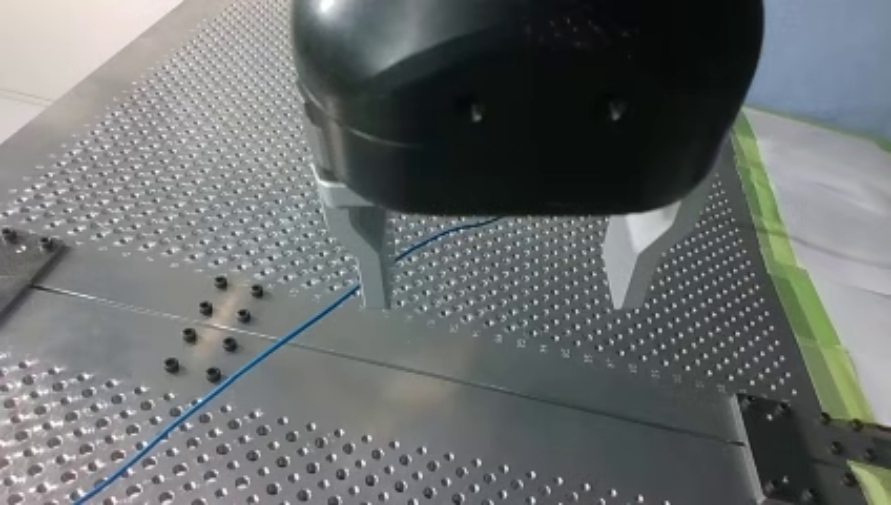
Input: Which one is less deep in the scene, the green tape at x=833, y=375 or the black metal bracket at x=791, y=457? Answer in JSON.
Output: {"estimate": "black metal bracket"}
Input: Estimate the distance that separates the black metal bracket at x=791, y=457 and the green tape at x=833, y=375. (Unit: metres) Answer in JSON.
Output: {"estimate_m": 0.133}
